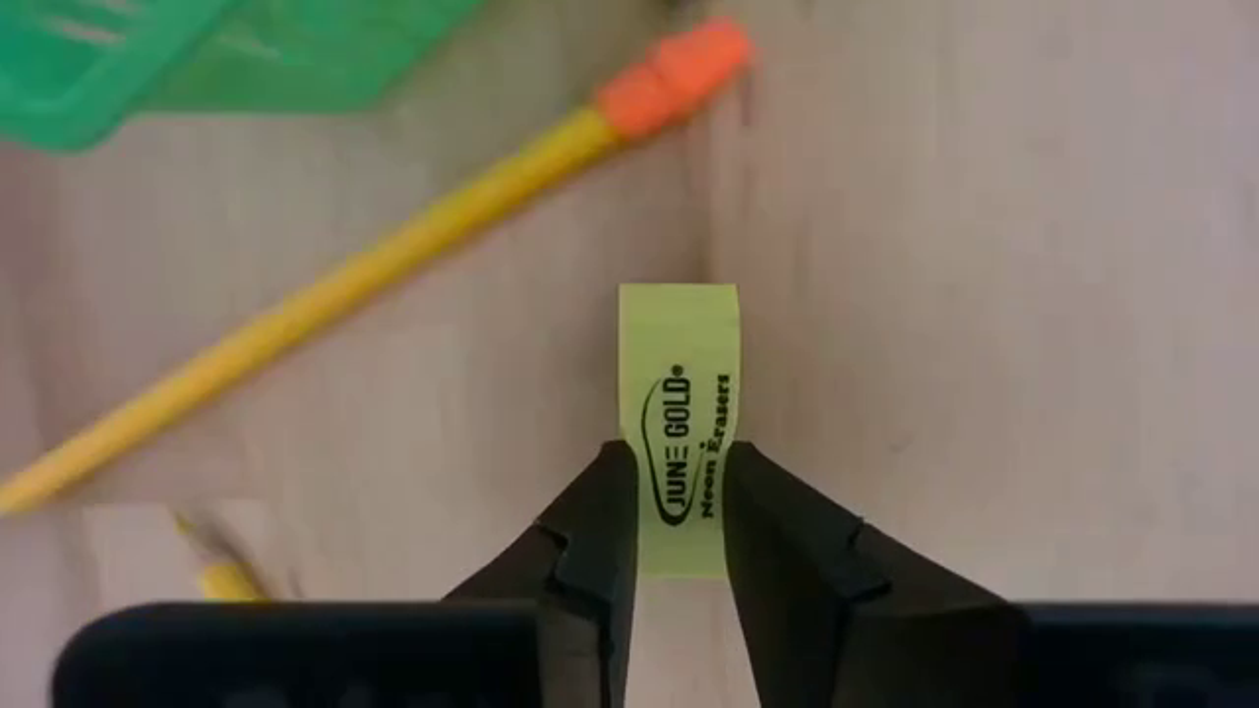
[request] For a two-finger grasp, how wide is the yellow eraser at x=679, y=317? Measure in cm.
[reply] 1.7 cm
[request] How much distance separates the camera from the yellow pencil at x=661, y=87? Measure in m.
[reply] 0.104 m
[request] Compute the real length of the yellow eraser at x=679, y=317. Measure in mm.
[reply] 45 mm
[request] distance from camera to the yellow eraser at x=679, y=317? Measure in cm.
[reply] 9.8 cm
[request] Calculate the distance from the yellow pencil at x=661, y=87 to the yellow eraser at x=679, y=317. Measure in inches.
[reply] 1.5 in
